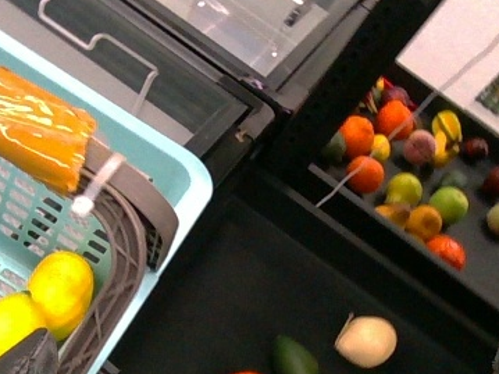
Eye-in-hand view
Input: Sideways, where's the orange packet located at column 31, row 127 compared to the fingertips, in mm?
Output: Probably 83 mm to the left.
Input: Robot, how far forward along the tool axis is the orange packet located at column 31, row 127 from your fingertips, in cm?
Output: About 12.5 cm.
